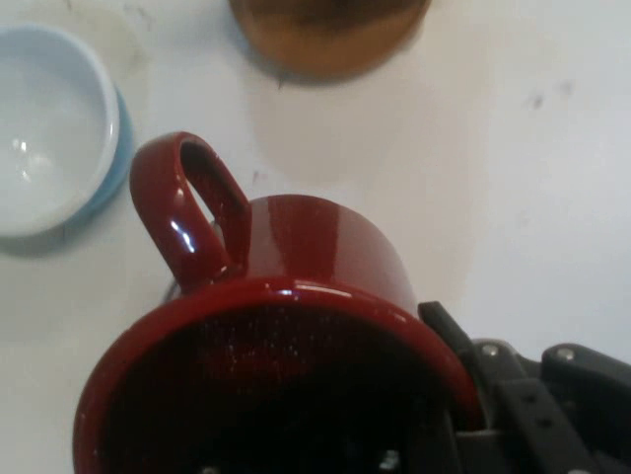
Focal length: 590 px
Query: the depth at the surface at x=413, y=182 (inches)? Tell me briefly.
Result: The distance between the lens and the surface at x=413, y=182 is 16.2 inches.
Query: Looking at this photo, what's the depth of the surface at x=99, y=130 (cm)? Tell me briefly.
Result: Measured from the camera, the surface at x=99, y=130 is 43.8 centimetres away.
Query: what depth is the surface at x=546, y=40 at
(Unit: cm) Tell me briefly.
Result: The distance from the camera to the surface at x=546, y=40 is 40.5 centimetres.
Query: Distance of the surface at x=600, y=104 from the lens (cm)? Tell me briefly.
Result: The surface at x=600, y=104 lies at roughly 39.6 centimetres from the camera.
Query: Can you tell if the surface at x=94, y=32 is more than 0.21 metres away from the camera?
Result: Yes
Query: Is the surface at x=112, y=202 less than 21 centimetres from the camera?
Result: No
